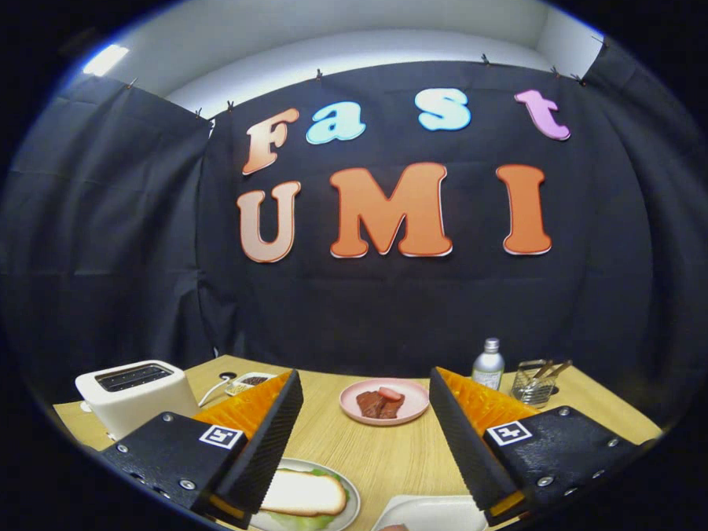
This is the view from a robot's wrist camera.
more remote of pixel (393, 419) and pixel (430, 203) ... pixel (430, 203)
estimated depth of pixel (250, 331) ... 1.010m
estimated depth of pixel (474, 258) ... 0.698m
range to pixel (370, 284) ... 0.799m
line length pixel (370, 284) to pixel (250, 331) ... 0.596m
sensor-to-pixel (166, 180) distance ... 0.973m
